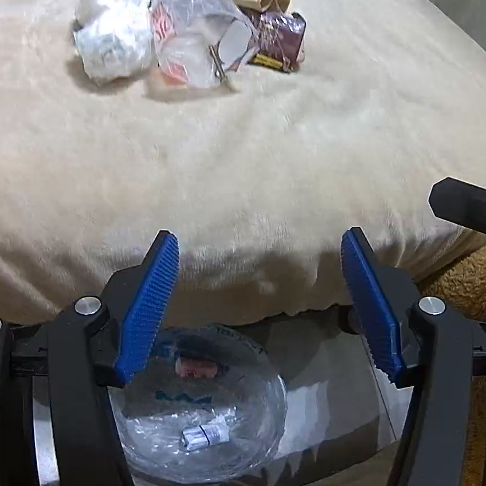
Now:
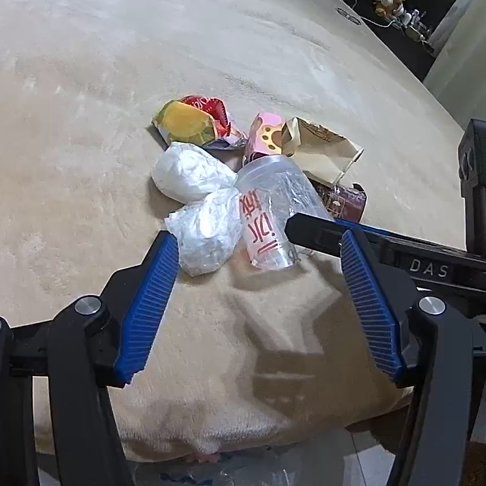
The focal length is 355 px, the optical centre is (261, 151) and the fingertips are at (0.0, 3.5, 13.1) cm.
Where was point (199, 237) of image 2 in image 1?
[98, 35]
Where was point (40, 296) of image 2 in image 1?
out of view
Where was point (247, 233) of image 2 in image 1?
[155, 38]
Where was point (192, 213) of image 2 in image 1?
[96, 21]
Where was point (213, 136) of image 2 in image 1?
out of view
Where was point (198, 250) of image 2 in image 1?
[97, 49]
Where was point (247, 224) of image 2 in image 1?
[154, 30]
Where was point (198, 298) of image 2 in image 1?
[105, 106]
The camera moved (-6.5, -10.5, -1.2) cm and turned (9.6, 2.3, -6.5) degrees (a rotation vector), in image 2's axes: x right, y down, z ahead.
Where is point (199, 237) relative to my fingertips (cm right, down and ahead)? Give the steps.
Same point in image 1: (98, 35)
Lens distortion: too large to triangulate
Depth by eye ≈ 21.8 cm
Right of the camera ≈ -3.9 cm
Down from the camera ≈ 5.5 cm
From the fingertips = (right, down, depth) − fingertips = (-3.9, 5.5, 21.8) − (0.0, 3.5, 13.1) = (-3.9, 2.0, 8.7) cm
Between the fingers? no
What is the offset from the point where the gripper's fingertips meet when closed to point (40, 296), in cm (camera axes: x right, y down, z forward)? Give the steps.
Same point in image 1: out of view, so can't triangulate
Depth by eye ≈ 16.3 cm
Right of the camera ≈ -12.8 cm
Down from the camera ≈ 8.4 cm
From the fingertips = (right, down, depth) − fingertips = (-12.8, 8.4, 16.3) − (0.0, 3.5, 13.1) = (-12.8, 4.9, 3.2) cm
Between the fingers? no
